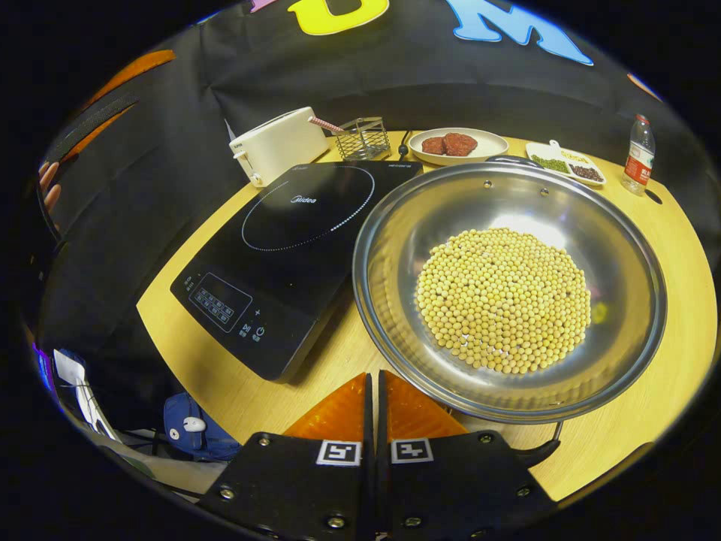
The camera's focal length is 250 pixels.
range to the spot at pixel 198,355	24 centimeters
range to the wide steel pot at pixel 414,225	23 centimeters
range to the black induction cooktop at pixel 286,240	26 centimeters
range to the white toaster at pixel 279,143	44 centimeters
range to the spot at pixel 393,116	56 centimeters
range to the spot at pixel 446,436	7 centimeters
